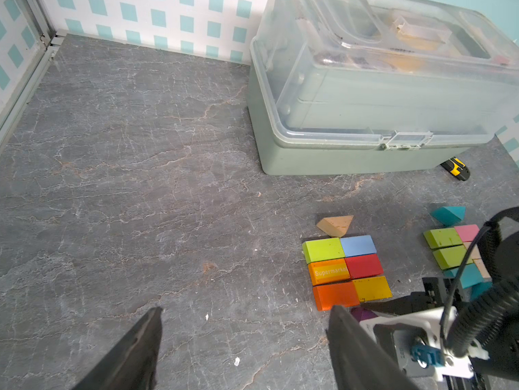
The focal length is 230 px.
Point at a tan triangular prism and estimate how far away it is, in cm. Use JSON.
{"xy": [335, 225], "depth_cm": 36.8}
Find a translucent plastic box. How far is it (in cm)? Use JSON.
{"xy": [383, 71], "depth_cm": 27.0}
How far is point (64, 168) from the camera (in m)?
0.344
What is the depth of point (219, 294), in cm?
30.8
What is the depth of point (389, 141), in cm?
34.9
